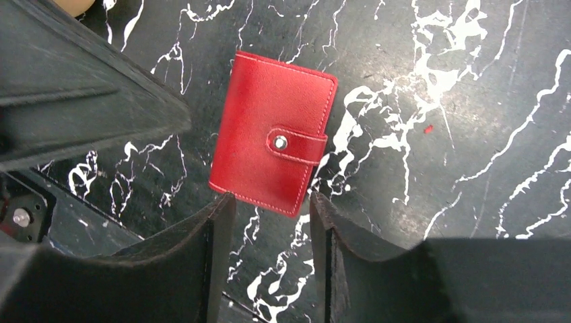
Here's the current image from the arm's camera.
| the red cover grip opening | 8 centimeters |
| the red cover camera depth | 20 centimeters |
